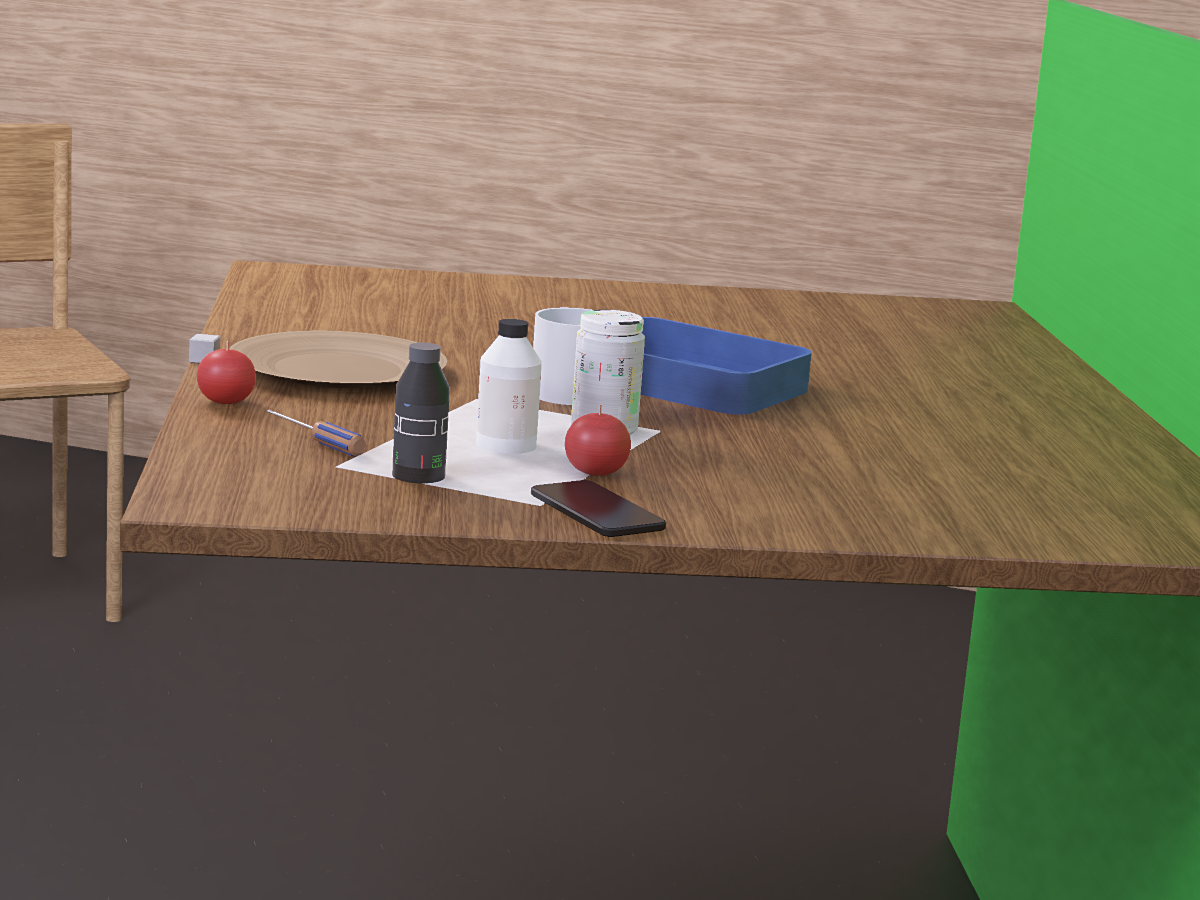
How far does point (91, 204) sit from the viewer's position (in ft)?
16.240

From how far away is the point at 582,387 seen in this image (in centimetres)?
231.7

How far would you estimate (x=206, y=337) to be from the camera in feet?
8.256

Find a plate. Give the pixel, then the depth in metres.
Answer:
[330, 357], 2.567 metres

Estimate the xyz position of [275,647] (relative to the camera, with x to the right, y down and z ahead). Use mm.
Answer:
(-583, 355, 3987)

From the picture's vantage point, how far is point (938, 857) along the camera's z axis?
3.346 m

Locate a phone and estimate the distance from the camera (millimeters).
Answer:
[598,508], 2058 millimeters

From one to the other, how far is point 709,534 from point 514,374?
305mm

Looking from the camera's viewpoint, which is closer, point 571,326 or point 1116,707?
point 571,326

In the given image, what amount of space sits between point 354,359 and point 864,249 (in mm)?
2083

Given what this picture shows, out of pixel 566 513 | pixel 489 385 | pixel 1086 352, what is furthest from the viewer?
pixel 1086 352

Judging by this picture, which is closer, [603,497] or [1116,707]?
[603,497]

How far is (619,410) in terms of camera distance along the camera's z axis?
231.5 centimetres

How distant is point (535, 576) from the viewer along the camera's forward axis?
4459 millimetres

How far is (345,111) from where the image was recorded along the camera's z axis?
15.476ft

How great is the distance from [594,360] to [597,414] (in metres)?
0.134

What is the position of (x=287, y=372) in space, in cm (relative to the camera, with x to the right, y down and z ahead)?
(-35.0, -8.7, 248.6)

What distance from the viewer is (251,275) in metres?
2.998

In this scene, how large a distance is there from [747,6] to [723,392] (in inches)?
83.60
